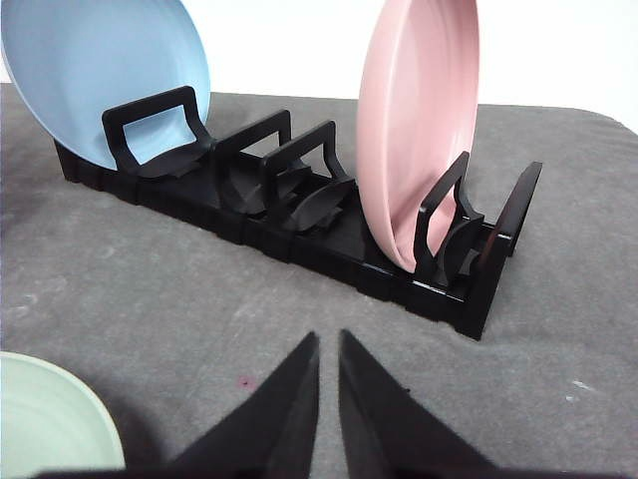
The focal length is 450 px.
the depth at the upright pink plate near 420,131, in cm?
33.5cm.
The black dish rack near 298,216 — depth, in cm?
35.3cm.
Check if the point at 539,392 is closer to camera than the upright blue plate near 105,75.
Yes.
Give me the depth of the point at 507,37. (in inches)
24.5in.
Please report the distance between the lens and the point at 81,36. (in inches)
15.6in.
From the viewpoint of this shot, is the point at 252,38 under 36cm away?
No.
